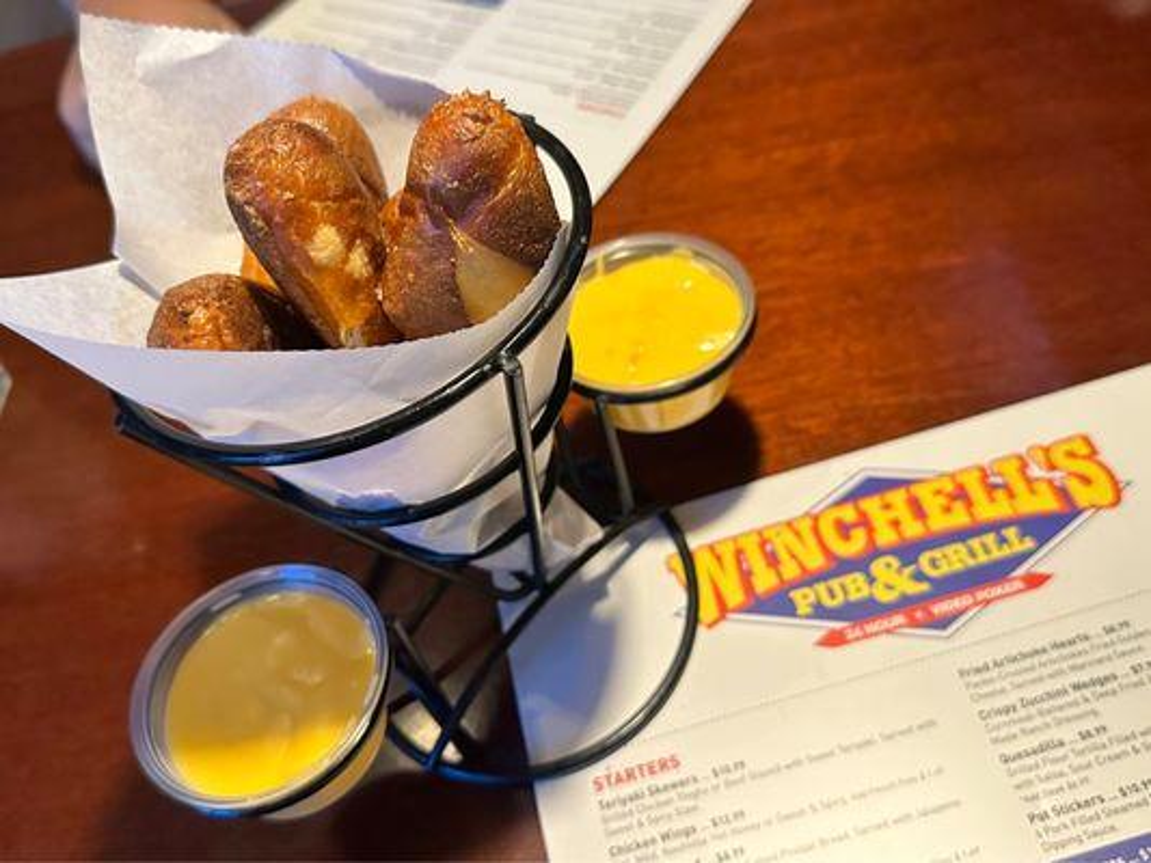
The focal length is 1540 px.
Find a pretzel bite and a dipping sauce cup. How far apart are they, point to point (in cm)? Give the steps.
Pretzel bite: pixel (465, 218), depth ≈ 35.0 cm
Dipping sauce cup: pixel (264, 695), depth ≈ 40.3 cm
Gap in the image plane ≈ 13.1 cm
Depth gap = 40.3 - 35.0 = 5.3 cm
Straight-line distance = √(gap in the image plane² + depth gap²) = √(13.1² + 5.3²) = 14.1 cm
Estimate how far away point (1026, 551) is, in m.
0.435
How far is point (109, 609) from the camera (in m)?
0.482
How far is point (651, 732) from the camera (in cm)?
42.4
